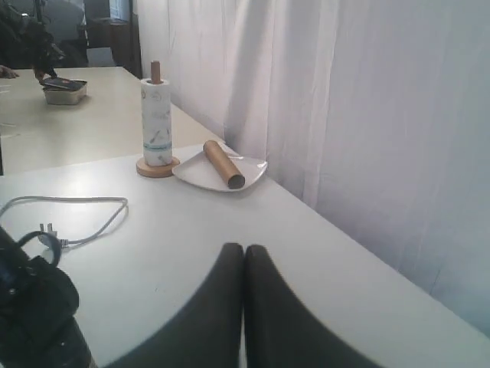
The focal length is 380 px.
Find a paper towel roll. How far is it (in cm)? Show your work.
Pixel: (157, 123)
Edge pixels: (155, 84), (158, 166)
Apparent size = sqrt((158 - 155)^2 + (166 - 84)^2) = 82 px
Physical size: about 23.2 cm
Depth = focal length * physical size / apparent size = 380 * 23.2 / 82 = 107.5 cm
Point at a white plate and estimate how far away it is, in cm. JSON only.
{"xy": [200, 176], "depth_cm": 106.7}
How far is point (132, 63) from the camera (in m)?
2.377
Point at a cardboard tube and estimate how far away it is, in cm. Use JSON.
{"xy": [223, 162], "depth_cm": 106.4}
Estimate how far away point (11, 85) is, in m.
1.853
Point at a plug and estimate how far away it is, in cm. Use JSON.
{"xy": [63, 242], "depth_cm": 78.0}
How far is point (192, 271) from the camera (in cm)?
72.2
